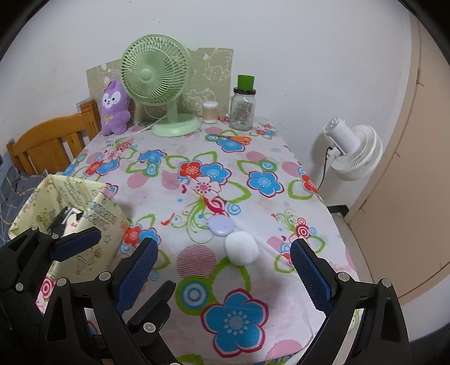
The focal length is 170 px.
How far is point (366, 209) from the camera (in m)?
0.952
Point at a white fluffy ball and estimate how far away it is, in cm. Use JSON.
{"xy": [241, 248], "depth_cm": 23.5}
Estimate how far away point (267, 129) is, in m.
0.576
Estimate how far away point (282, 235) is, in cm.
27.1
